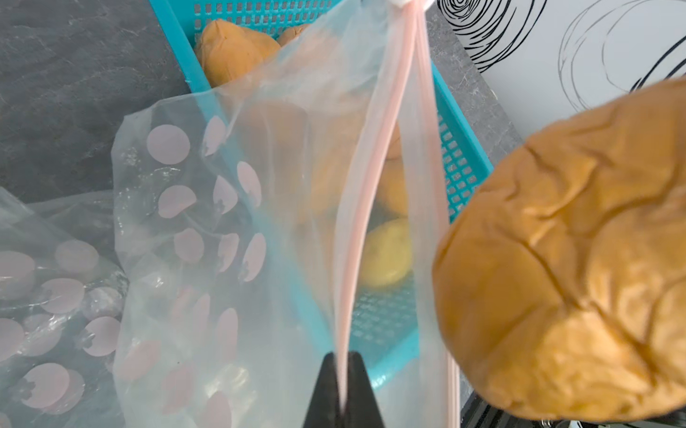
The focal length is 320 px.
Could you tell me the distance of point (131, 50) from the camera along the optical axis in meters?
0.30

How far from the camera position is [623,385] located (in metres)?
0.07

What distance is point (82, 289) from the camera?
229mm

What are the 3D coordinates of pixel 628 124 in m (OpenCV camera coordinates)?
(0.062, -0.019, 0.068)

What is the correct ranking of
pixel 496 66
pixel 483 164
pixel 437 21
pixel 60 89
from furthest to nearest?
pixel 496 66 > pixel 437 21 > pixel 483 164 > pixel 60 89

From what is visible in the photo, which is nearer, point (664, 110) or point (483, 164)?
point (664, 110)

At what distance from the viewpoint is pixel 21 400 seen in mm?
208

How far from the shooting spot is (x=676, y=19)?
44.6cm

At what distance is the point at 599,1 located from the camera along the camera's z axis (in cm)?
49.2

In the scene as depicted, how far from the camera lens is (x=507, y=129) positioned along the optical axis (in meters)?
0.59

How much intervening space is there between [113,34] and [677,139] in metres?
0.40

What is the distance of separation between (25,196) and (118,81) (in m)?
0.12

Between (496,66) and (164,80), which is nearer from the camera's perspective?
(164,80)

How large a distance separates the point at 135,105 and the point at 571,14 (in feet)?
2.19

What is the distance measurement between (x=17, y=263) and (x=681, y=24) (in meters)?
0.80

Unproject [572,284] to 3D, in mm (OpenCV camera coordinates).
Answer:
(47, 13, 66)

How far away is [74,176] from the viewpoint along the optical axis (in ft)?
0.83

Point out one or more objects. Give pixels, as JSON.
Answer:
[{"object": "clear zipper bag", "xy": [282, 200]}]
